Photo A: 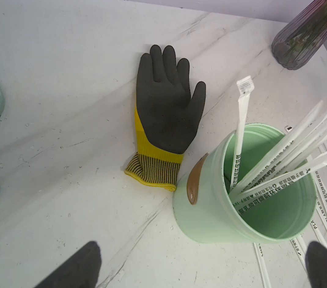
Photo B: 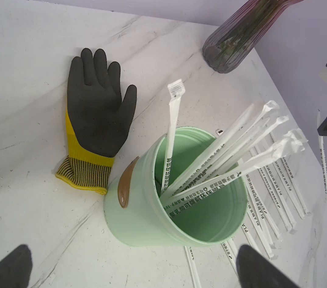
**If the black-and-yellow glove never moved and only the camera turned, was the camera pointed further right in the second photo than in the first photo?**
Yes

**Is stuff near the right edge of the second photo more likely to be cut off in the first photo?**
Yes

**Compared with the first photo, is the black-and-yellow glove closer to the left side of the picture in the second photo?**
Yes

